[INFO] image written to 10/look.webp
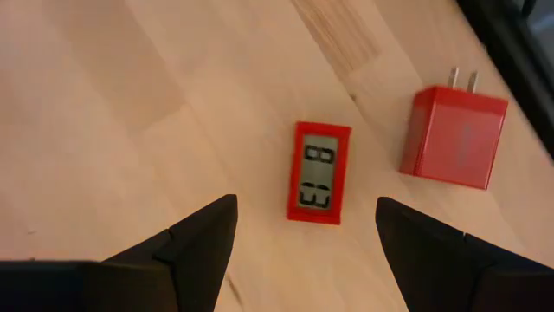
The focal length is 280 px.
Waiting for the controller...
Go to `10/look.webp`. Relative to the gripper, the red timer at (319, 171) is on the right.
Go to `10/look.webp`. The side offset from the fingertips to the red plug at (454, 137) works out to 90 mm to the right.
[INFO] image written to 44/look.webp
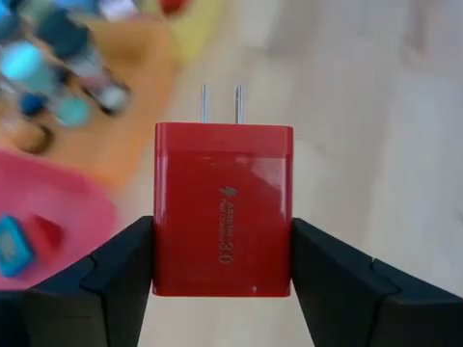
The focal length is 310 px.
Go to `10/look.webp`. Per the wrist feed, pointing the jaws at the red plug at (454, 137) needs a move up.
